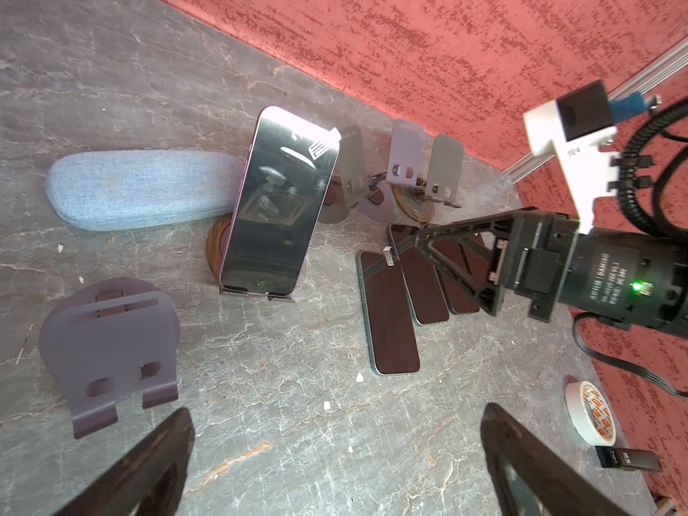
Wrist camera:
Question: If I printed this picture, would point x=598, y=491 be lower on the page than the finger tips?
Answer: Yes.

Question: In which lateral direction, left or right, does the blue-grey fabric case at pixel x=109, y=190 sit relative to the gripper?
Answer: The answer is left.

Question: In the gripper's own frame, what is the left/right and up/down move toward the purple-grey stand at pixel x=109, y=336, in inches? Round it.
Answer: You'd move 5 inches left and 1 inch down.

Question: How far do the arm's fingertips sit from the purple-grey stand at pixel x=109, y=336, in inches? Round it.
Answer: Roughly 6 inches.

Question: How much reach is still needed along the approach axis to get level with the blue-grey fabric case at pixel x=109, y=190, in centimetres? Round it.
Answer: Roughly 17 centimetres.

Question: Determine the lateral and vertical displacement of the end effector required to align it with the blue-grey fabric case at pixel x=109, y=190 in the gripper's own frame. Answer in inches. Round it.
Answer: It's 7 inches left and 1 inch up.

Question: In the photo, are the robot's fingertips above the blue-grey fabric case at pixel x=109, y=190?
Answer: No.

